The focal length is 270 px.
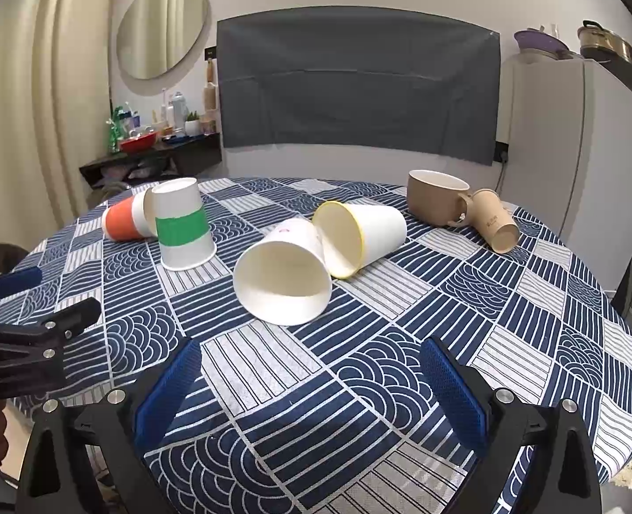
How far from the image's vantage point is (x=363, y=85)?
880mm

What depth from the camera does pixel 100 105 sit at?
880mm

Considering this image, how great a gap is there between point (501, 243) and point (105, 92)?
1.673m

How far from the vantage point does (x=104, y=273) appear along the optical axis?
27.3 centimetres

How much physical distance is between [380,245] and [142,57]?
1.470 m

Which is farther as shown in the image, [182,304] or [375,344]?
[182,304]

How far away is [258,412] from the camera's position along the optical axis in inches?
5.86

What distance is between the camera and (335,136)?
1001 mm

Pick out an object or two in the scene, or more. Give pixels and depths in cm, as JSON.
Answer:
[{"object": "brown mug", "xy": [435, 196], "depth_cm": 35.5}, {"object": "yellow-rimmed cup", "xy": [359, 236], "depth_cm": 23.7}, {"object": "tan paper cup", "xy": [495, 225], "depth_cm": 31.1}]

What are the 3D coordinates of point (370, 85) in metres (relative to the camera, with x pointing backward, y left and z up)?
(-0.875, -0.214, 0.654)

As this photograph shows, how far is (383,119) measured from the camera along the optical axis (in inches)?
36.83

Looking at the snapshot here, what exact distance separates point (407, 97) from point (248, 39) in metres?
0.688

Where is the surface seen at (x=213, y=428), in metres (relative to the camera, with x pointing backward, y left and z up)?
(-0.135, 0.062, -0.106)

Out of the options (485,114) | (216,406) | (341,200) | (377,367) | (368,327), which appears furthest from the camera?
(485,114)

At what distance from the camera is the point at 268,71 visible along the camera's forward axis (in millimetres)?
900

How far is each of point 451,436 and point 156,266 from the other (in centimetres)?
33.7

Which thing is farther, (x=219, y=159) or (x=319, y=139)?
(x=219, y=159)

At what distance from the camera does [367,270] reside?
0.940ft
